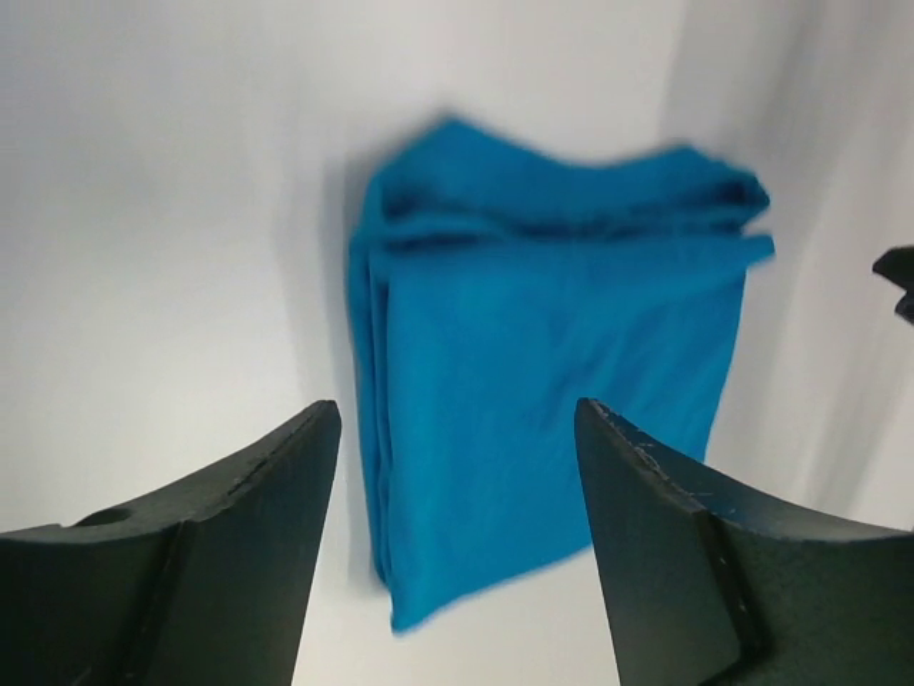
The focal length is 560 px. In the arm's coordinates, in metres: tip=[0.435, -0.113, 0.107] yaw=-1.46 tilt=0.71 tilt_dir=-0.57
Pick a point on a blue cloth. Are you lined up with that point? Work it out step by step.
Blue cloth: pixel (524, 282)
Where the gripper would land if it went straight down: (354, 322)
Offset right in the image ≈ 0.071 m
Offset up in the image ≈ 0.011 m
Image right, in the arm's axes = (cos(yaw), sin(yaw)) = (cos(-1.46), sin(-1.46)) = (0.111, -0.994)
Image up, in the arm's axes = (-sin(yaw), cos(yaw)) = (0.994, 0.111)
Move = offset right * image right + offset up * image up = 0.071 * (0.111, -0.994) + 0.011 * (0.994, 0.111) = (0.019, -0.069) m
New position = tip + move = (0.435, -0.113) + (0.019, -0.069) = (0.454, -0.182) m
Distance to move = sqrt(0.019^2 + (-0.069)^2) = 0.072 m
Lined up (within 0.02 m)? 0.072 >= 0.02, so no
